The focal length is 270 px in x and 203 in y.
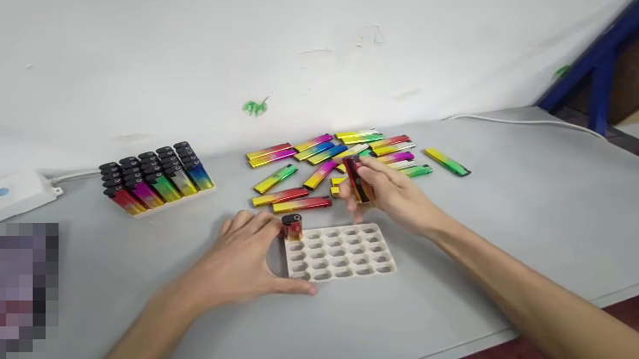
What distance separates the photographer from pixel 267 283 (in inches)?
11.10

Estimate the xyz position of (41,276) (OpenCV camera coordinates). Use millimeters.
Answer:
(-339, 155, 331)

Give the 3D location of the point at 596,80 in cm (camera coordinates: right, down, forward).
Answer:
(52.8, -25.6, 54.1)

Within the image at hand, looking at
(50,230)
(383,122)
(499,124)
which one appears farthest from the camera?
(499,124)

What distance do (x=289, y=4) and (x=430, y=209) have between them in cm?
35.5

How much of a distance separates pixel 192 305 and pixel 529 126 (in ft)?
2.31

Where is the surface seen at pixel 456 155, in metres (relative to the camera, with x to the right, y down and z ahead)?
(0.314, -0.078, 0.656)

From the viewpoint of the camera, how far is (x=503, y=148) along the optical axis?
2.041 ft

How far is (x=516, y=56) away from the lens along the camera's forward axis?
0.47 m

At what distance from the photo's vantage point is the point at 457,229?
11.65 inches

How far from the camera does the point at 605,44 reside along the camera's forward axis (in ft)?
1.64

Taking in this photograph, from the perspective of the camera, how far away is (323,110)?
1.478 feet

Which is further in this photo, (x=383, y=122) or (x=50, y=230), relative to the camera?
(x=383, y=122)

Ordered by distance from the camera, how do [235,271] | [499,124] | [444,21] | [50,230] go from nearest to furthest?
1. [235,271]
2. [50,230]
3. [444,21]
4. [499,124]

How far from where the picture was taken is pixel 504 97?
58.9 centimetres

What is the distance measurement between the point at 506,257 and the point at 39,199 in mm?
575

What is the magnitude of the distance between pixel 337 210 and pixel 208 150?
24.4cm

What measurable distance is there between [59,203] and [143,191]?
0.17 meters

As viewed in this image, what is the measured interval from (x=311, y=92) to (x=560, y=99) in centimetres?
58.1

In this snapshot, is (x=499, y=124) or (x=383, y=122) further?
(x=499, y=124)

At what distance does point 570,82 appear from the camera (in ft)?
1.88

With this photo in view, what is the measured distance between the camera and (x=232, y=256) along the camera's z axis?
27.4 cm
